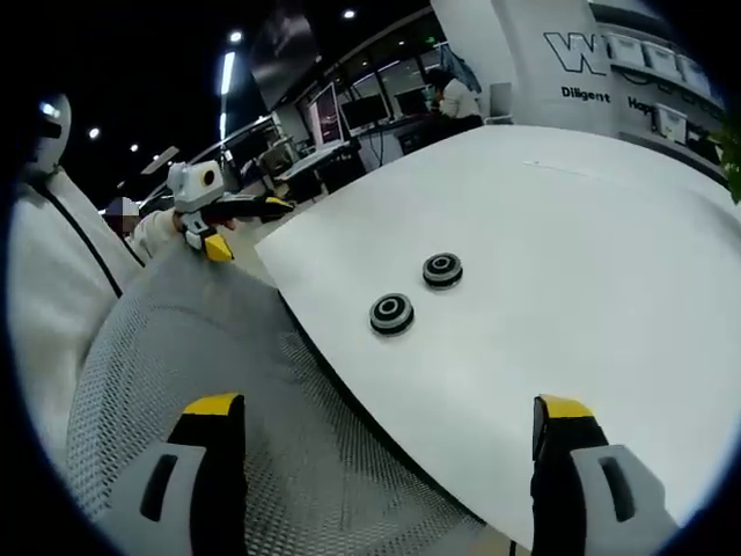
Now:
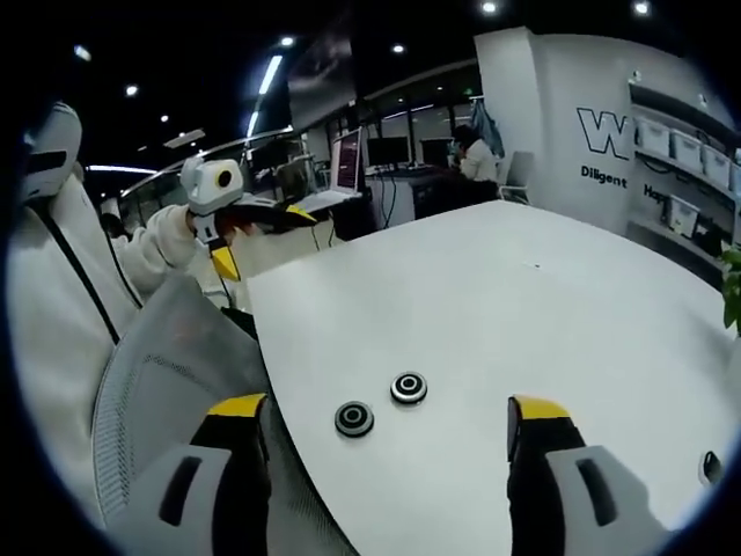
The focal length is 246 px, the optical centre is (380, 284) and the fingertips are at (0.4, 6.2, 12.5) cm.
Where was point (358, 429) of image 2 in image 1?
[397, 320]
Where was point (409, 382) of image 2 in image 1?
[441, 262]
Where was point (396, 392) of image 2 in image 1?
[429, 273]
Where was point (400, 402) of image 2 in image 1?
[434, 285]
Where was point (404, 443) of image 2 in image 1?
[446, 332]
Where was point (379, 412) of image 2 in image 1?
[415, 300]
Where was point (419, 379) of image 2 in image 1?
[451, 258]
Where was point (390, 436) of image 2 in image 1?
[431, 325]
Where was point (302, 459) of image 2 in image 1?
[340, 375]
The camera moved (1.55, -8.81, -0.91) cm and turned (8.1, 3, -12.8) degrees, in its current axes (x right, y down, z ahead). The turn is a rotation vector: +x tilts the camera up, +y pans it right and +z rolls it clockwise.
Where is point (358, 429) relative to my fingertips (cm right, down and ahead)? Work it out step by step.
In image 1: (397, 320)
Lens distortion: too large to triangulate
Estimated depth: about 22.7 cm
Right of the camera: about -2.3 cm
Down from the camera: about 15.3 cm
From the fingertips = (right, down, depth) - fingertips = (-2.3, 15.3, 22.7) - (0.4, 6.2, 12.5) = (-2.7, 9.1, 10.2) cm
Would closing now pinch that exact spot? no
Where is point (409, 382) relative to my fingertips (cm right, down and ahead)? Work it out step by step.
In image 1: (441, 262)
Lens distortion: too large to triangulate
Estimated depth: about 27.1 cm
Right of the camera: about 3.3 cm
Down from the camera: about 11.5 cm
From the fingertips = (right, down, depth) - fingertips = (3.3, 11.5, 27.1) - (0.4, 6.2, 12.5) = (2.9, 5.3, 14.6) cm
Would closing now pinch that exact spot? no
